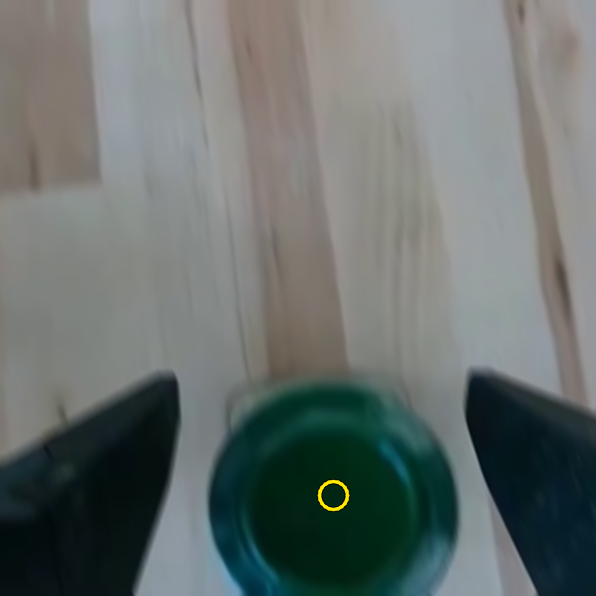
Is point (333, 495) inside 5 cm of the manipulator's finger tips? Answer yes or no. yes
